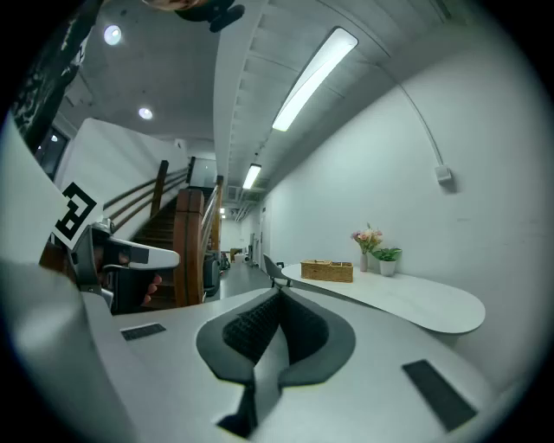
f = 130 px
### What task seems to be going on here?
Moving a hand-held gripper through a room

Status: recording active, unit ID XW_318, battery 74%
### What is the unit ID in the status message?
XW_318

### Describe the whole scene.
A wide fisheye view looks past a gripper with dark ridged fingers into a long indoor space with white walls and bright ceiling lights. On the right is a white rounded table with a wooden box, pink flowers and a green potted plant. On the left, a staircase with wooden railings leads up, and a black-and-white square marker is visible nearby.

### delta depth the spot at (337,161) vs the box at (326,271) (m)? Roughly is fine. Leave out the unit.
0.6

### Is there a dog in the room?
No, there is no dog in view.

